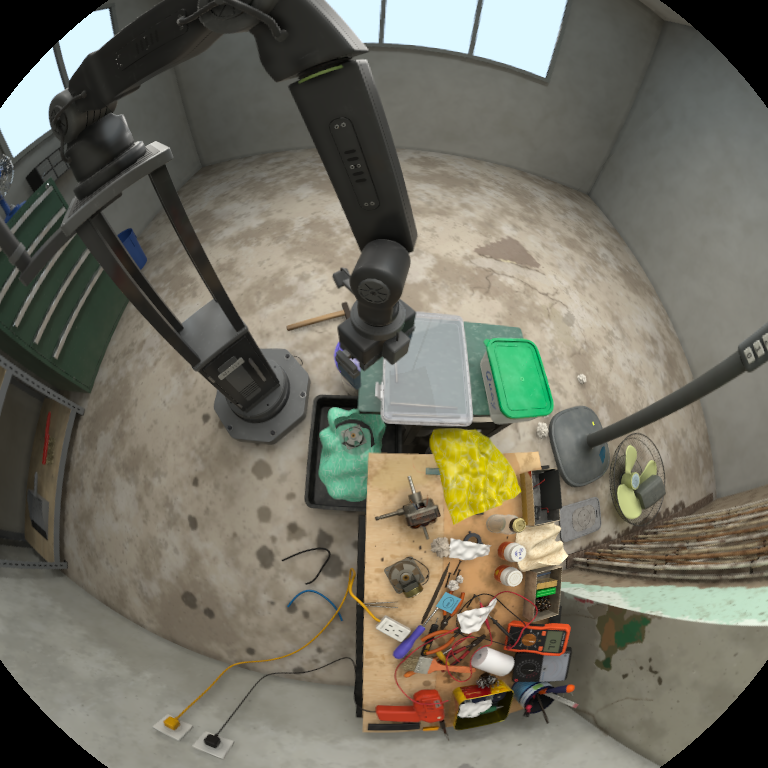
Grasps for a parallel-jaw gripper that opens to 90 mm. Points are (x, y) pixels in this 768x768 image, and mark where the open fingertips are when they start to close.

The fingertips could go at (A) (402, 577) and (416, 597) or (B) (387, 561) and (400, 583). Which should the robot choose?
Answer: A

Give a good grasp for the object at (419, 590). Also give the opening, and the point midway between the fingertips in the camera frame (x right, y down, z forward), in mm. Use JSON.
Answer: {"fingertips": [[399, 595], [425, 581]], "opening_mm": 63, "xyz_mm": [60, 431, 492]}

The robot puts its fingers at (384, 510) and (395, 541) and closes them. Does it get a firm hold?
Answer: No

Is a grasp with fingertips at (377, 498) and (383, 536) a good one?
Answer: No

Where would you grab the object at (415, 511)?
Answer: [[402, 504], [420, 530]]

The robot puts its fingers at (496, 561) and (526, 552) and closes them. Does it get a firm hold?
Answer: Yes

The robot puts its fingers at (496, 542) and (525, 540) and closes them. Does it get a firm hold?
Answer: No

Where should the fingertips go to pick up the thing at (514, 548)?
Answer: [[506, 564], [515, 539]]

